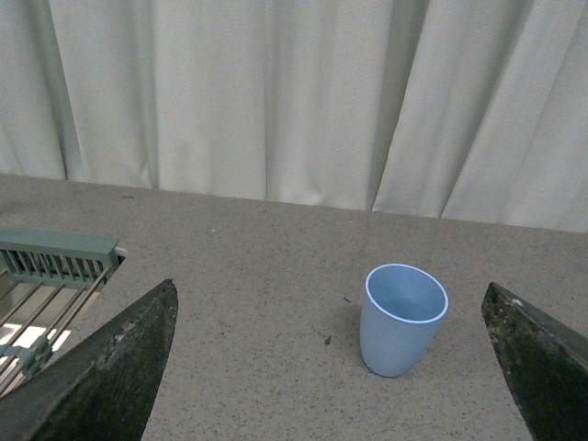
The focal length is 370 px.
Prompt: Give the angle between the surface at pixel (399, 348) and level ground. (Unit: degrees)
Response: 82

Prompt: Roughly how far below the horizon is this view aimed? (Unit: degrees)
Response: 32

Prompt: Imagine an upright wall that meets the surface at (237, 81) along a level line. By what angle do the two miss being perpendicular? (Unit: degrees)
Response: 89

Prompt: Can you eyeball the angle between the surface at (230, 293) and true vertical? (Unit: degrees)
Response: 90

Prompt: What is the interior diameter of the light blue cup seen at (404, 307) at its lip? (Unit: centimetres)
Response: 7.3

